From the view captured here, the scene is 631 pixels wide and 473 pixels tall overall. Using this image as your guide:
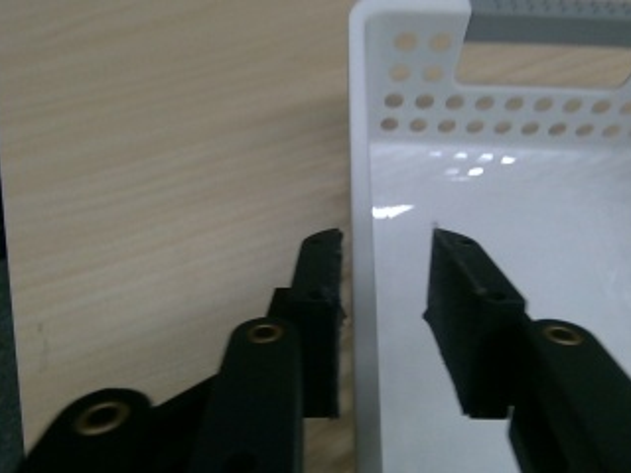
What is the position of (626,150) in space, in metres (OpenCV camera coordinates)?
(0.164, -0.045, 0.212)

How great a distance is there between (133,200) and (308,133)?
9.2 centimetres

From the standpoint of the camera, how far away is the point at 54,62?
0.252m

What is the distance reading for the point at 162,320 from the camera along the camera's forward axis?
18.2 centimetres

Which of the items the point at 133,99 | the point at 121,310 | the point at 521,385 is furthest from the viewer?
the point at 133,99

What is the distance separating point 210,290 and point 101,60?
159mm

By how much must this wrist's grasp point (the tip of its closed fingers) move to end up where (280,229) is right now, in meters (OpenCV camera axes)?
(-0.034, -0.011, 0.088)

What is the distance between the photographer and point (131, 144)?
224 millimetres

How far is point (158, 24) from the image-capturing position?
0.266 metres

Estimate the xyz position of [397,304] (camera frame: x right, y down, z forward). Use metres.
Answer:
(0.037, 0.031, 0.190)

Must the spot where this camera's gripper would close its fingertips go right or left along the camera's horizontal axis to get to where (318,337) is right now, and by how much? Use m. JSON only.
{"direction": "left", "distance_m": 0.018}

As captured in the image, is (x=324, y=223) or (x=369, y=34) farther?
(x=324, y=223)

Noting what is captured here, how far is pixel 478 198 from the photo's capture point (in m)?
0.207

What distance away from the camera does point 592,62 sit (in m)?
0.248

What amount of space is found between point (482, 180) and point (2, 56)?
0.897 ft

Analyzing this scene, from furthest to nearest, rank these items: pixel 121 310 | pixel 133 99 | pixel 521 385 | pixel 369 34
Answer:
pixel 133 99, pixel 121 310, pixel 369 34, pixel 521 385

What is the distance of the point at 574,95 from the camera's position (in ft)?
0.612

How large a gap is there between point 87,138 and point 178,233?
76 millimetres

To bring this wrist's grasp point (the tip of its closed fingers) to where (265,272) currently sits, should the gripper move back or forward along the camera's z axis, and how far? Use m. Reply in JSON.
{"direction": "forward", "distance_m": 0.078}

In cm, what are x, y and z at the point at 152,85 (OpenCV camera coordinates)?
(-8.9, -8.3, 24.3)

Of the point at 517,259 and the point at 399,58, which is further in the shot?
the point at 517,259

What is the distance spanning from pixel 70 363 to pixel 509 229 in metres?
0.200

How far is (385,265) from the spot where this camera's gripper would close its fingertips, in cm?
8.3

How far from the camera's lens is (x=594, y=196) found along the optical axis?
8.13 inches

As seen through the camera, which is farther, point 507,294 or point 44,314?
point 44,314

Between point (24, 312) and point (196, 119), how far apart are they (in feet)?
0.389

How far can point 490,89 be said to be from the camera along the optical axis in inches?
7.37
